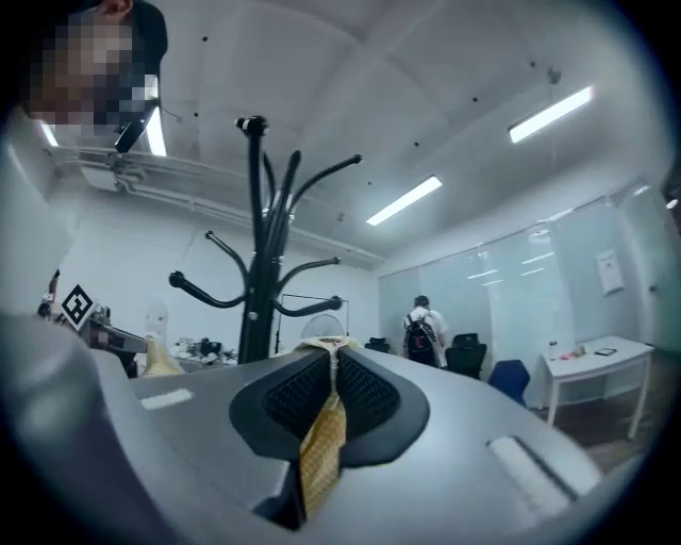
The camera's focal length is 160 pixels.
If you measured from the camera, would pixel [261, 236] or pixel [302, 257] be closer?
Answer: pixel [261, 236]
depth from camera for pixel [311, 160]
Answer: about 7.4 ft
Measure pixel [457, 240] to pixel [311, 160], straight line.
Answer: about 8.7 ft
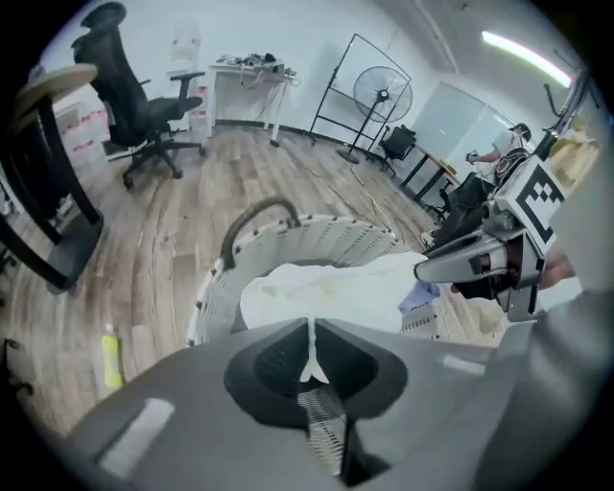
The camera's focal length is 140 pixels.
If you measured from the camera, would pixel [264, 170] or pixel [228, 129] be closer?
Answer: pixel [264, 170]
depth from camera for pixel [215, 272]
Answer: about 0.5 ft
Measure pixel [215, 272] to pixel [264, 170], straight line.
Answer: about 3.6 ft
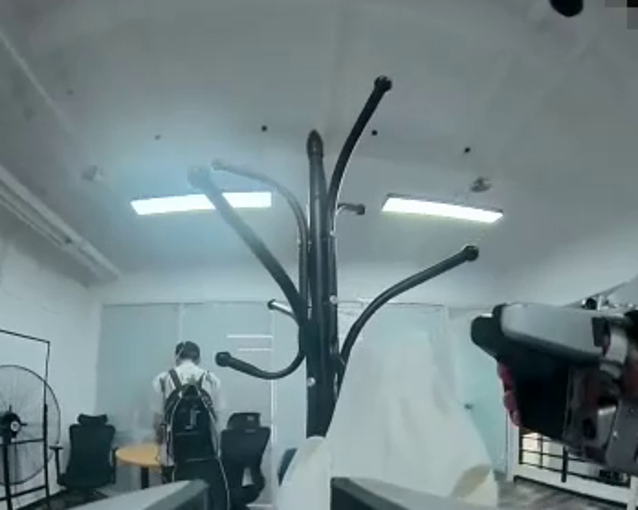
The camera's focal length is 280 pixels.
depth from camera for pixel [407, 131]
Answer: about 9.1 ft
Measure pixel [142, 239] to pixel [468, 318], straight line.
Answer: about 13.7 ft
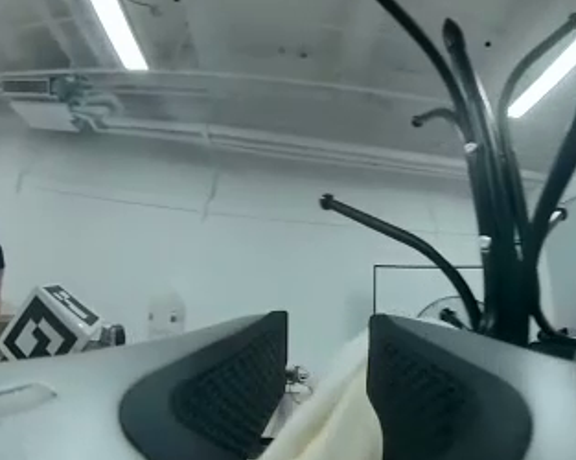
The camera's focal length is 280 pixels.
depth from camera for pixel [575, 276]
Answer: about 6.3 ft
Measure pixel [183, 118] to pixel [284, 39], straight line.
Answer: about 4.5 ft
